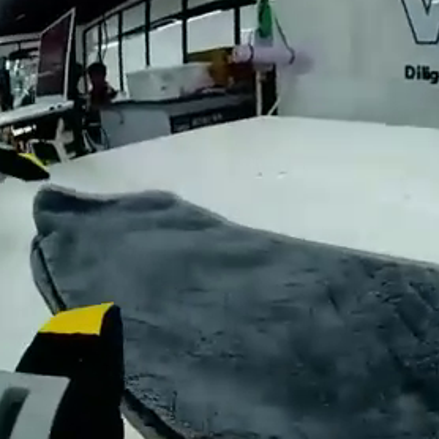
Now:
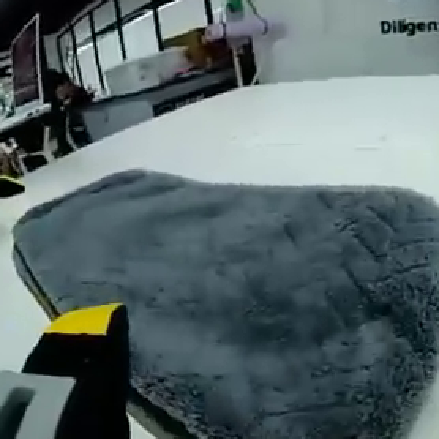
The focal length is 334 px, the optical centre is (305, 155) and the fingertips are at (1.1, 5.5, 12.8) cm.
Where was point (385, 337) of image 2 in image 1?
[419, 409]
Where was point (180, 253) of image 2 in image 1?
[220, 301]
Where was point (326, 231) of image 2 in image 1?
[367, 301]
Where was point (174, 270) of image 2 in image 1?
[215, 319]
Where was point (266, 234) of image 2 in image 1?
[308, 295]
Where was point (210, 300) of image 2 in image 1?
[255, 357]
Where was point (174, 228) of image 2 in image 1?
[213, 271]
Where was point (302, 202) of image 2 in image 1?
[344, 267]
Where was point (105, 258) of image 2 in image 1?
[139, 291]
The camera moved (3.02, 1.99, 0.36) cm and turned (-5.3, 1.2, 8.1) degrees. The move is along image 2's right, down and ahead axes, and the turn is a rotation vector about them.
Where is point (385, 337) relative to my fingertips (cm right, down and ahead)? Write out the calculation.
Same point in image 1: (419, 409)
Lens distortion: too large to triangulate
Estimated depth ≈ 11.2 cm
Right of the camera ≈ 3.1 cm
Down from the camera ≈ 7.0 cm
From the fingertips = (right, down, depth) - fingertips = (3.1, 7.0, 11.2) - (1.1, 5.5, 12.8) = (2.0, 1.5, -1.6) cm
Between the fingers? maybe
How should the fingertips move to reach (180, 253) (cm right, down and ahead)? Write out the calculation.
Same point in image 1: (220, 301)
Lens distortion: large, but it has little effect on this depth
Without the rotation = (220, 301) rotated by (5.3, -1.2, -8.1) degrees = (234, 277)
Disparity in x = 234 - 180 = 54 px
Pixels from centre = 234 - 305 = -71 px
Depth = (focal length × move right - pixels from centre × move ahead) / disparity = (334 × 3.02 - (-71) × 0.36) / 54 = (1008.68 - (-25.56)) / 54 = 1034.24 / 54 = 19.2 cm
Right of the camera ≈ -7.8 cm
Down from the camera ≈ 6.2 cm
From the fingertips = (right, down, depth) - fingertips = (-7.8, 6.2, 19.2) - (1.1, 5.5, 12.8) = (-8.9, 0.7, 6.4) cm
Between the fingers? no
